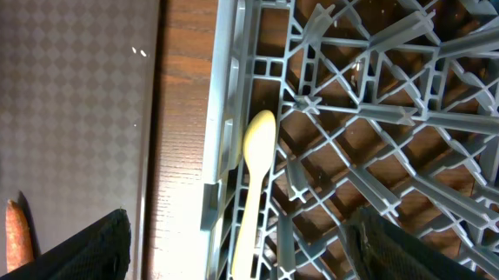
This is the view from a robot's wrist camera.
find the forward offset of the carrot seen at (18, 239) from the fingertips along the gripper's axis Something like 14.5 cm.
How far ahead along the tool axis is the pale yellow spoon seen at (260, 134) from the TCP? The pale yellow spoon seen at (260, 134): 12.7 cm.
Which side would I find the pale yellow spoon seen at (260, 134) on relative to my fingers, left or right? I'd say right.
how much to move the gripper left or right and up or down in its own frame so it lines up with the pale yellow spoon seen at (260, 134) It's 1.8 cm to the right and 2.4 cm down in the gripper's frame.
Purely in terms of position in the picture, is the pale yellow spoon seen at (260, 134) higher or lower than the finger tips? The pale yellow spoon seen at (260, 134) is higher in the picture.
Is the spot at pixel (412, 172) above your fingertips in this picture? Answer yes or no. Yes.
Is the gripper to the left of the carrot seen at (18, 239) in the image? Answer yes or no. No.
